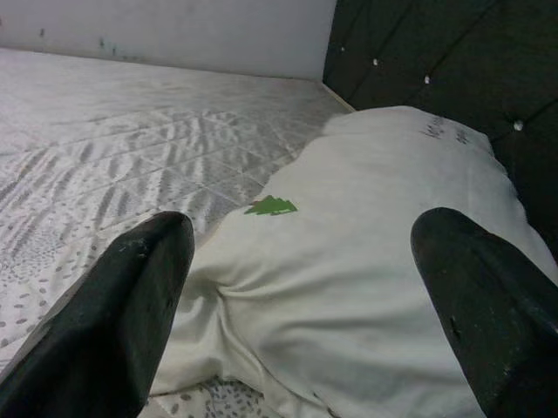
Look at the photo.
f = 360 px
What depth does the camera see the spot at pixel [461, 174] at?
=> Around 373mm.
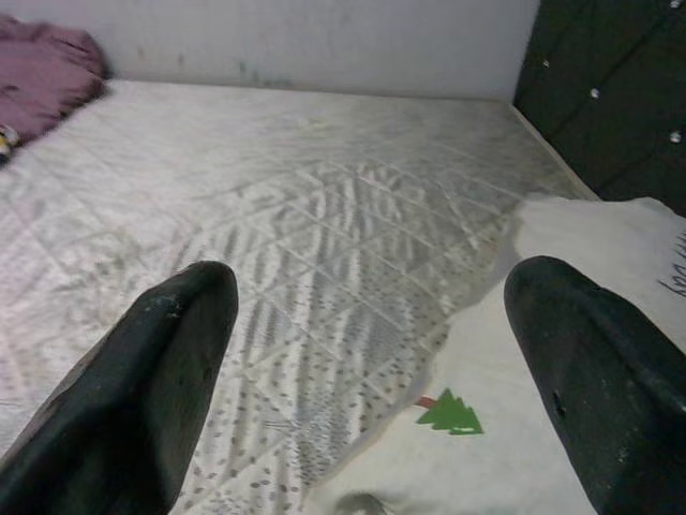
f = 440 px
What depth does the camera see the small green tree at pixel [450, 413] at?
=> Around 337mm.
